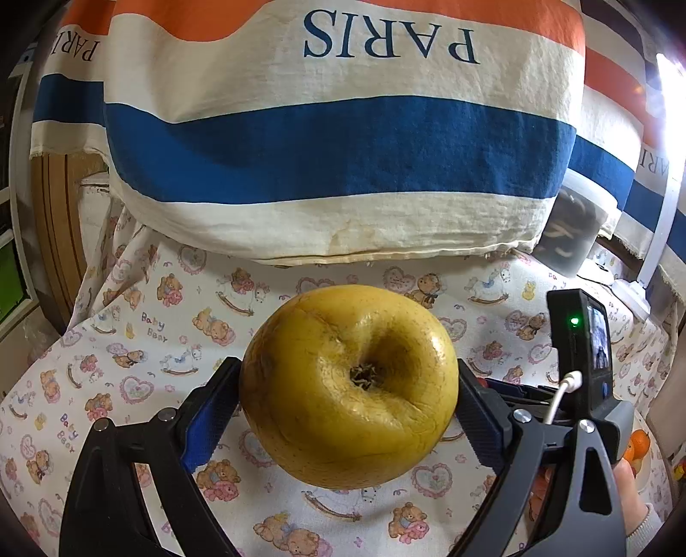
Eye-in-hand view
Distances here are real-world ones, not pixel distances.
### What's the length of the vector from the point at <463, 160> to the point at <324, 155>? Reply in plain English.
distance from the point at <463, 160> to the point at <324, 155> is roughly 0.089 m

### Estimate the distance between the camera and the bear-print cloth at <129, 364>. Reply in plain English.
The depth at the bear-print cloth at <129, 364> is 0.192 m.

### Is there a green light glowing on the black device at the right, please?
Yes, a small green light is glowing on it.

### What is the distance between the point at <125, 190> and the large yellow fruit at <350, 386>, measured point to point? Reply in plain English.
The Euclidean distance from the point at <125, 190> to the large yellow fruit at <350, 386> measures 0.203 m.

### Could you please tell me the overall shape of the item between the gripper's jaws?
Round, with a dimple

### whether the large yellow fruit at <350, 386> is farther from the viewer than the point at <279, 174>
No

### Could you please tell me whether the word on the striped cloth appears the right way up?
No, it's upside down.

